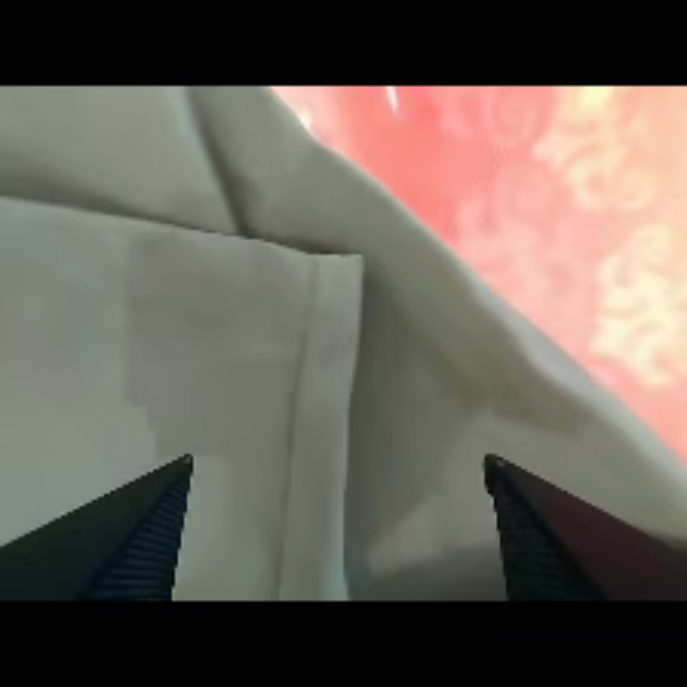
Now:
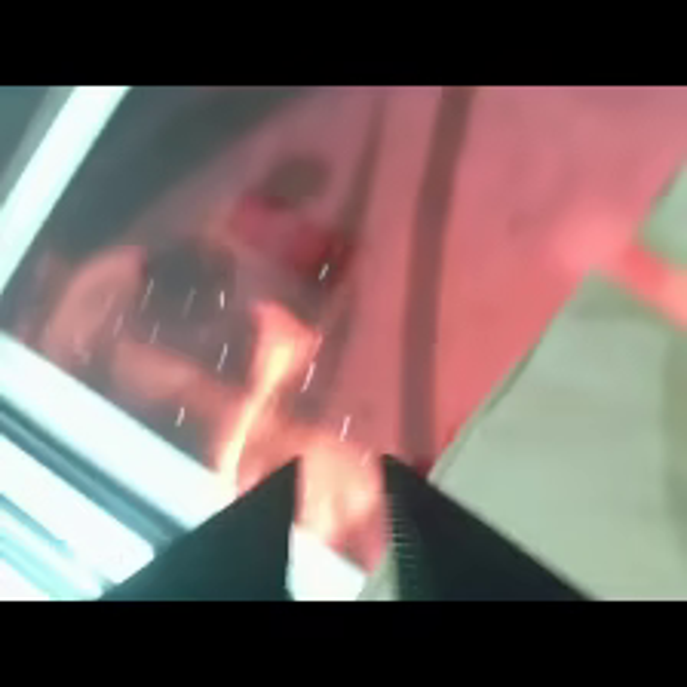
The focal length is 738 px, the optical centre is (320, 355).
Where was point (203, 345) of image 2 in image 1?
out of view
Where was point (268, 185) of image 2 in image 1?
out of view
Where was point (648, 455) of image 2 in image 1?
out of view
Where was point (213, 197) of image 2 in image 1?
out of view
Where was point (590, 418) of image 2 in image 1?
out of view
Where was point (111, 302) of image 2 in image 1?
out of view
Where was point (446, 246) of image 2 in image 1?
out of view
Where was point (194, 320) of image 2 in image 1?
out of view
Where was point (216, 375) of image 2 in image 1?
out of view
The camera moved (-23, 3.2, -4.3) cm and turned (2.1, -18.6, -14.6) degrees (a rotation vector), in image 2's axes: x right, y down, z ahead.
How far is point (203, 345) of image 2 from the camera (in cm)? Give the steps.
In image 1: out of view, so can't triangulate
Depth by eye ≈ 36.9 cm
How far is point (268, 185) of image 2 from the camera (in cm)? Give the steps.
In image 1: out of view, so can't triangulate
Depth by eye ≈ 36.5 cm
